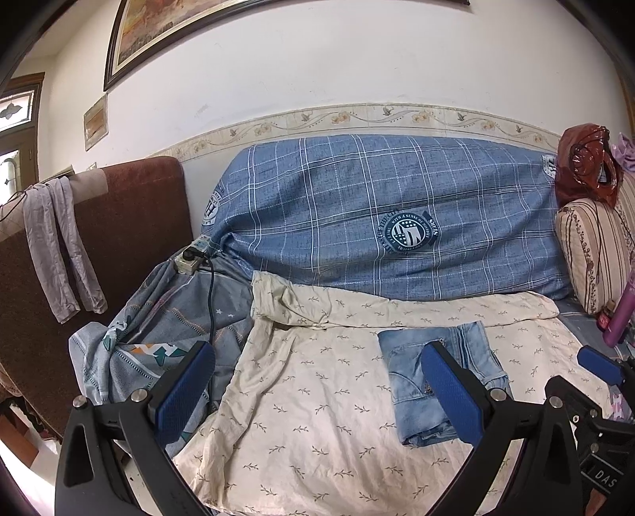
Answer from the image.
**Check whether the distance from the camera to pixel (476, 224) exceeds 100 cm.**
No.

**Estimate depth: pixel (510, 248). Report lengths in cm.**
52.2

**Figure out whether pixel (142, 301) or pixel (430, 307) is nearer the camera.**
pixel (142, 301)

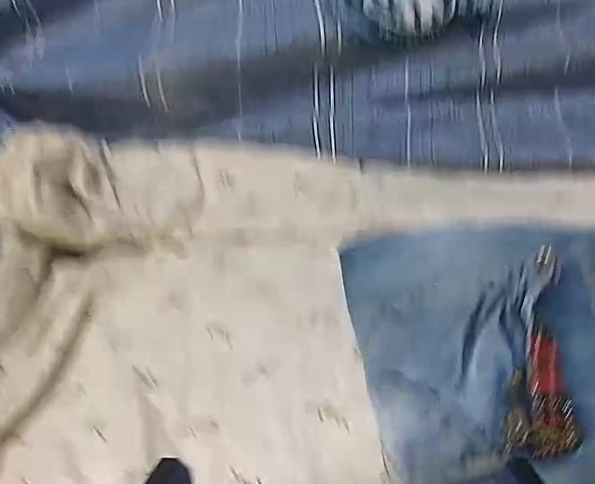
**Check whether the distance from the camera to pixel (131, 145) exceeds 70 cm.**
No.

**Estimate depth: pixel (179, 334). Report lengths in cm.**
31.0

**Figure out whether pixel (21, 311) or pixel (539, 438) is nearer the camera.**
pixel (539, 438)

